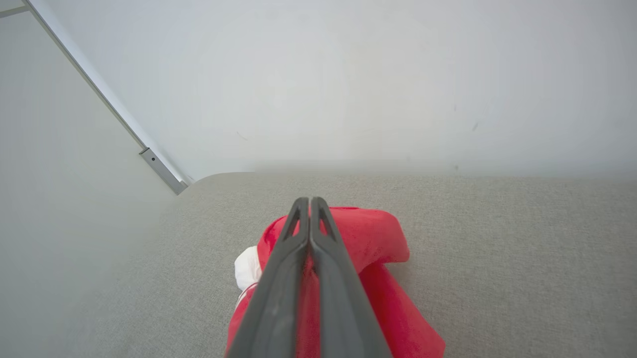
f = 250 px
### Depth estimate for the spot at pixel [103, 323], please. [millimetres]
330 millimetres

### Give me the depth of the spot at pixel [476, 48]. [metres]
0.33 metres

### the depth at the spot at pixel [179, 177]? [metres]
1.01 metres

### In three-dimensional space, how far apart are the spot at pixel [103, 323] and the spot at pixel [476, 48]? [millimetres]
654 millimetres

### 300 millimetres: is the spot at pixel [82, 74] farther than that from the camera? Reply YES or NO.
YES

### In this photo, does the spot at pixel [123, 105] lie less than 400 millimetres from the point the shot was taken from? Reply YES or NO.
NO

